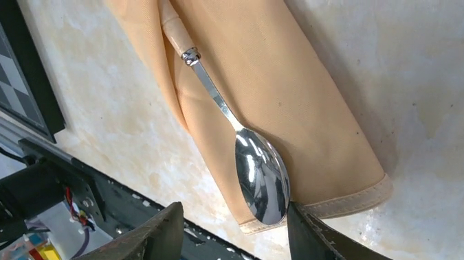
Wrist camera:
The distance between the lens and the cloth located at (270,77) is 127 millimetres.
The lateral move that lines the hand up with the utensil is 13 millimetres to the right.
For alignment with the cloth, the direction of travel is right.
